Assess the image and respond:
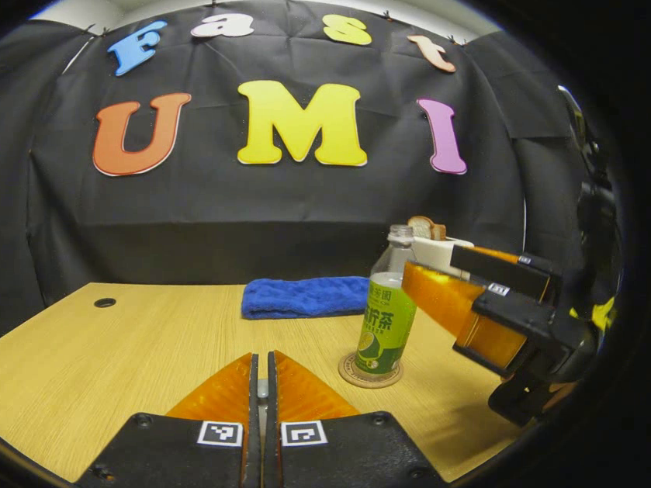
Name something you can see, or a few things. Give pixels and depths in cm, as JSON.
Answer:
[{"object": "folded blue towel", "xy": [304, 296], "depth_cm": 47.7}, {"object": "coaster", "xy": [347, 372], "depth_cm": 28.2}, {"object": "wooden table", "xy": [114, 358], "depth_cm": 21.3}, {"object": "bottle", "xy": [386, 320], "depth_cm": 24.1}]

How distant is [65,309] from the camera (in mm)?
284

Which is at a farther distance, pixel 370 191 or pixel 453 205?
pixel 453 205

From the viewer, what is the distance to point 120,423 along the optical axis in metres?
0.114

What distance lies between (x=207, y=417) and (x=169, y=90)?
32.88 inches

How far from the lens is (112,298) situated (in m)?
0.399

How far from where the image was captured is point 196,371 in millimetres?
246

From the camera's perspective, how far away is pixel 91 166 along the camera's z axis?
1.378 ft

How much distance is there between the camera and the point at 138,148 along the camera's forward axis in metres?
0.477

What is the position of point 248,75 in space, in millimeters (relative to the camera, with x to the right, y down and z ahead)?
(-177, -567, 545)

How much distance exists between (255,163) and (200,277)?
36.0 centimetres

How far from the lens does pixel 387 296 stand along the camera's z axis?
23.8cm

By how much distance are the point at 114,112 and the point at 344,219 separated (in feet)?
2.516

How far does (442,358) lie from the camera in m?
0.311

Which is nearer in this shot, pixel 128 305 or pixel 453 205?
pixel 128 305

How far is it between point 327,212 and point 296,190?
100 millimetres

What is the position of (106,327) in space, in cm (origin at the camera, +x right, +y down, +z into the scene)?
(-37.2, 16.8, 28.4)

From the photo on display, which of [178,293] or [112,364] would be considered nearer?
[112,364]
